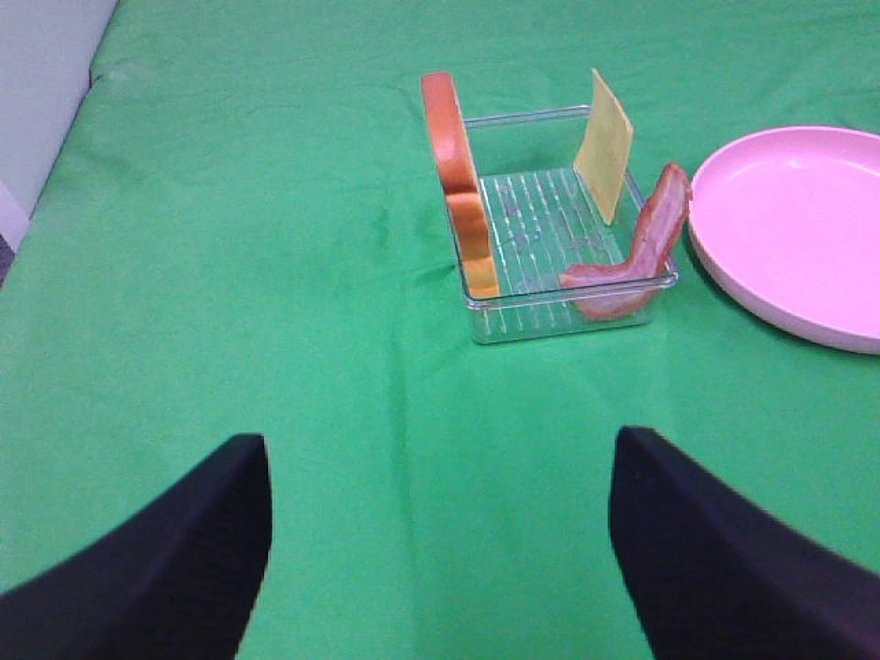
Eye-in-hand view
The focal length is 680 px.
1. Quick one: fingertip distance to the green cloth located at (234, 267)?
The green cloth located at (234, 267) is located 41.4 centimetres from the end effector's fingertips.
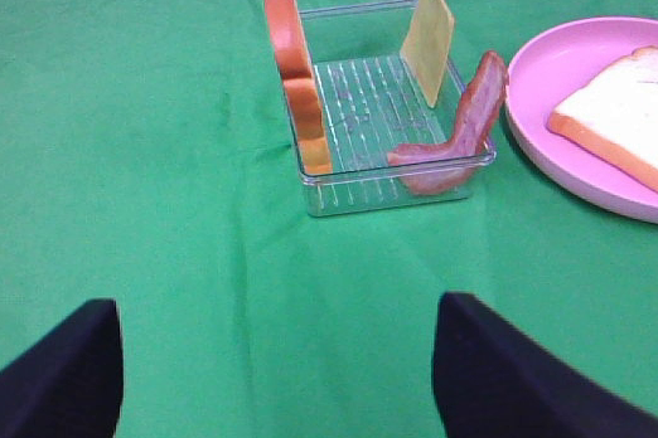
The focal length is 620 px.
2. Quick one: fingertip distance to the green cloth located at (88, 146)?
The green cloth located at (88, 146) is located 41.4 centimetres from the end effector's fingertips.
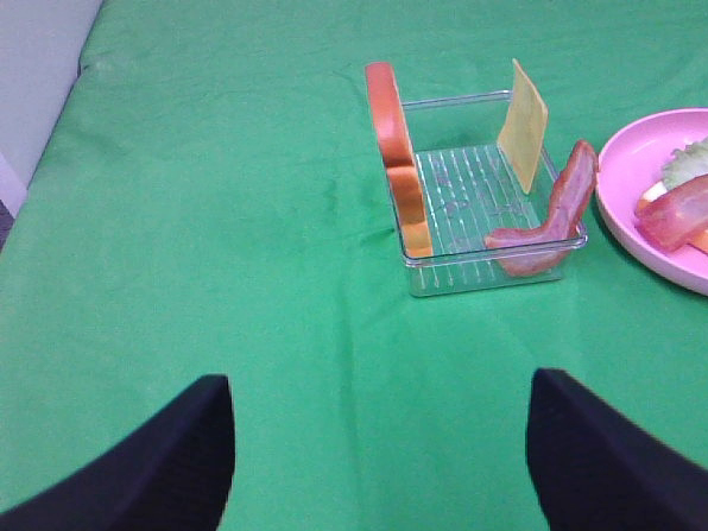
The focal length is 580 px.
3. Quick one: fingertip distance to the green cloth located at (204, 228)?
The green cloth located at (204, 228) is located 41.6 centimetres from the end effector's fingertips.
